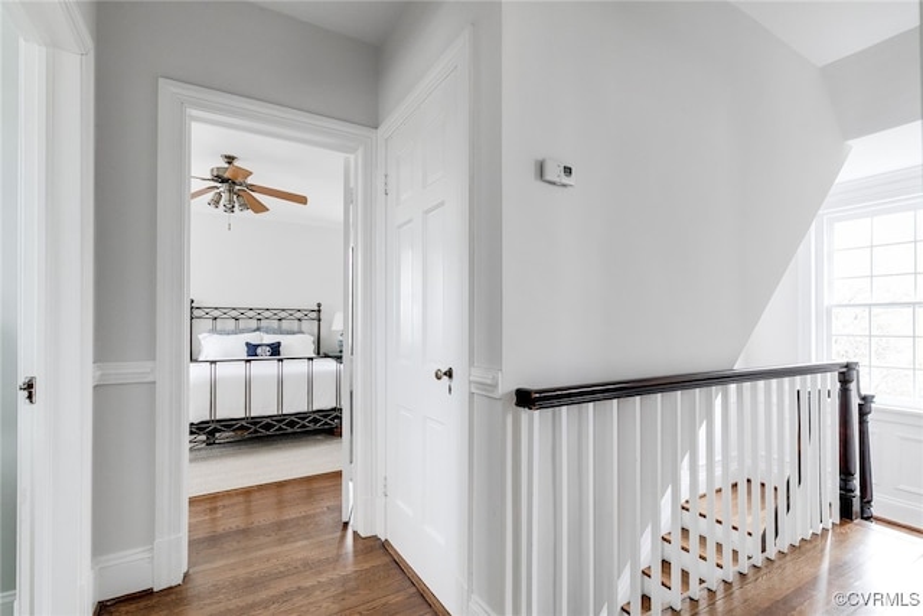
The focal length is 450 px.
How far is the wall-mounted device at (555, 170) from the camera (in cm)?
158.5
